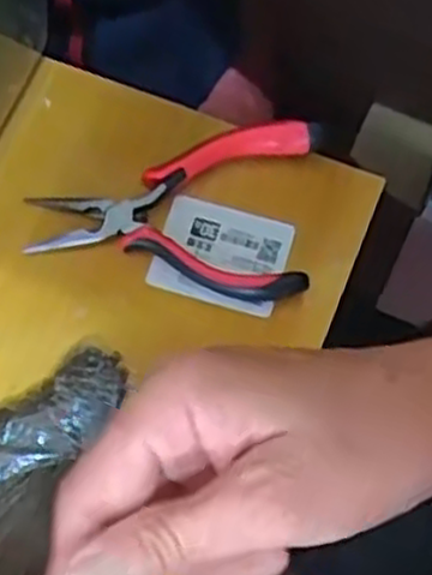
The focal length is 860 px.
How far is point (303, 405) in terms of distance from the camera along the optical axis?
0.707ft

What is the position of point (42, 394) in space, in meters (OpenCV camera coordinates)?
(-0.072, 0.044, 0.354)

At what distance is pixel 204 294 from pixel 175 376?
0.541ft

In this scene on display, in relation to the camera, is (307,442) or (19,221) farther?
(19,221)

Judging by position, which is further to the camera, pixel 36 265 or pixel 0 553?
pixel 36 265

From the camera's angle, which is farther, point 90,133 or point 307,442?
point 90,133

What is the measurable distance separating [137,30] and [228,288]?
0.358 meters

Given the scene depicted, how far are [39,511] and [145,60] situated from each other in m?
0.449

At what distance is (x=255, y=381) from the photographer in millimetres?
222

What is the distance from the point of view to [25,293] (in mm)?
394

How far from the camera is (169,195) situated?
0.411m

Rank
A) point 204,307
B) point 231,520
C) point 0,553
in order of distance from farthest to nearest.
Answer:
point 204,307
point 0,553
point 231,520

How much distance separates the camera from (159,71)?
0.713 meters

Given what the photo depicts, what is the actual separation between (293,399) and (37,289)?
20.6cm

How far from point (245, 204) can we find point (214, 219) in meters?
0.017

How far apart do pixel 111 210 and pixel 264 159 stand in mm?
78

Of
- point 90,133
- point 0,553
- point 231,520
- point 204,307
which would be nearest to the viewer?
point 231,520

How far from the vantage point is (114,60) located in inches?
27.13

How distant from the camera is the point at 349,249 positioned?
0.416 meters

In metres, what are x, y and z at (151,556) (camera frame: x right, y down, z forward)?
(-0.016, 0.069, 0.213)

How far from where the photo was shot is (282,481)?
0.693 ft

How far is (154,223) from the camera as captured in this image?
0.406m

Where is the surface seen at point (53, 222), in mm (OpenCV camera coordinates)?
(-75, -29, 404)
